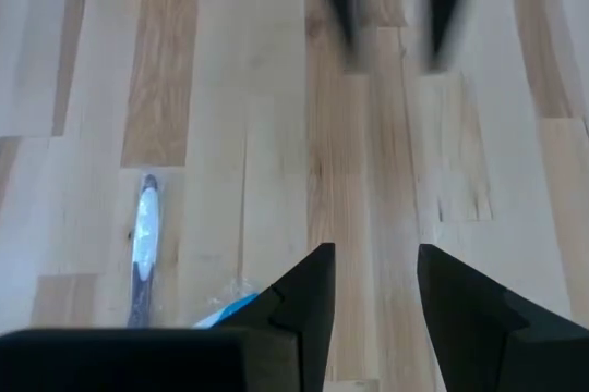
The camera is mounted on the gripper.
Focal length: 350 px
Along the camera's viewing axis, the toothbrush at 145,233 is 0.241 m out.
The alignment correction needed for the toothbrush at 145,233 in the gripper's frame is 0.147 m left and 0.053 m down.
